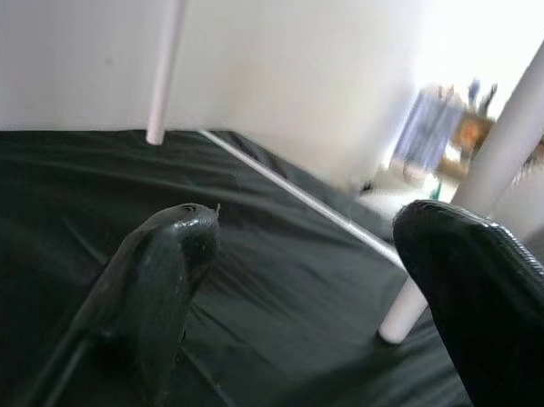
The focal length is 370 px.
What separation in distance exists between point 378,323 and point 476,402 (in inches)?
15.60

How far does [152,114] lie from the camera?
2.276 feet

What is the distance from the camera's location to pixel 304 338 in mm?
376

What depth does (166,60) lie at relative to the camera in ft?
2.102

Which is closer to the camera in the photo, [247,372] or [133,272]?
[133,272]

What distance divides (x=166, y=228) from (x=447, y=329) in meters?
0.062

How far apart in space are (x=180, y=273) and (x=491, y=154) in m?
0.322

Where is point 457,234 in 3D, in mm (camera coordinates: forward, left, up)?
(74, -37, -6)

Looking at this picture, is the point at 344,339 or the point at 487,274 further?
the point at 344,339

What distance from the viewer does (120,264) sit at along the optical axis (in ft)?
0.211

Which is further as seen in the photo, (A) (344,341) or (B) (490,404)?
(A) (344,341)

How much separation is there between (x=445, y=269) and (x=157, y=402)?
62mm

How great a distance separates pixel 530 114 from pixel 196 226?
1.040ft

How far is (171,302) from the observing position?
2.79 inches

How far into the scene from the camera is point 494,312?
0.064m

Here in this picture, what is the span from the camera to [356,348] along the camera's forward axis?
15.27 inches

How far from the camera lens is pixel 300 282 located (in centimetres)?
46.3

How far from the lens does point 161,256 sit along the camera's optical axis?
6.8 centimetres

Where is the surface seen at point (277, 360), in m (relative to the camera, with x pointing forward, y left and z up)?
(0.339, -0.005, -0.144)

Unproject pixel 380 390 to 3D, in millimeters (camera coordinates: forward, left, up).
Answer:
(346, -103, -177)
